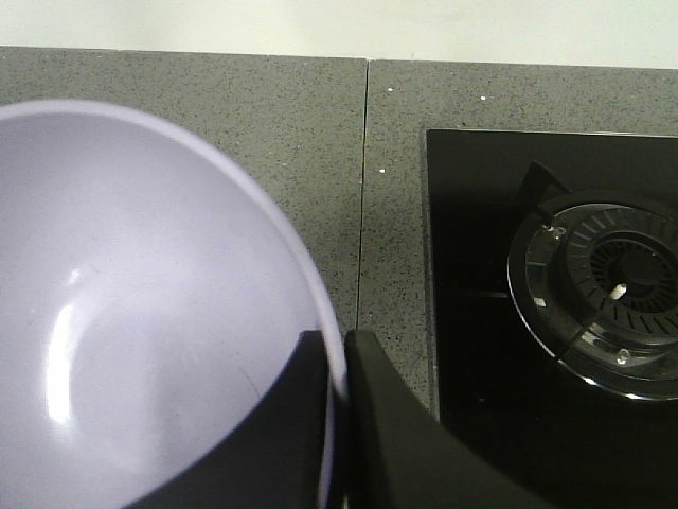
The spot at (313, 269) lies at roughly 12.0 centimetres from the camera.
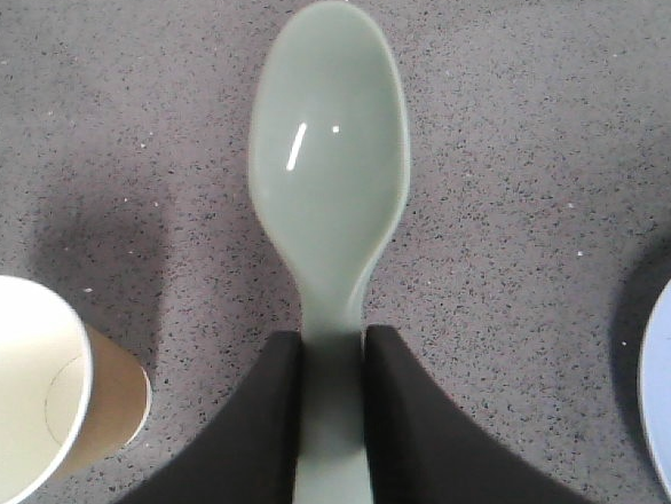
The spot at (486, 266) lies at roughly 36.5 centimetres from the camera.
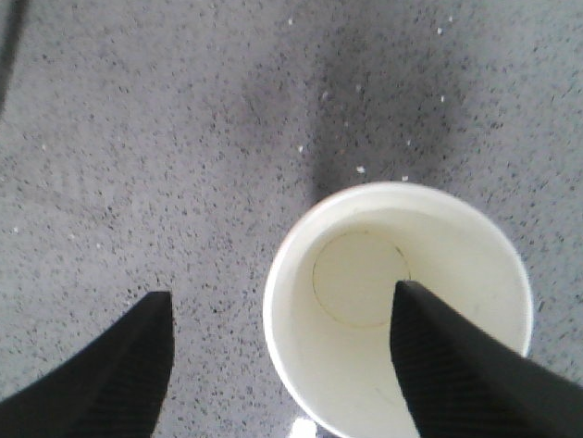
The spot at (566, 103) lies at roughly 28.4 centimetres from the camera.
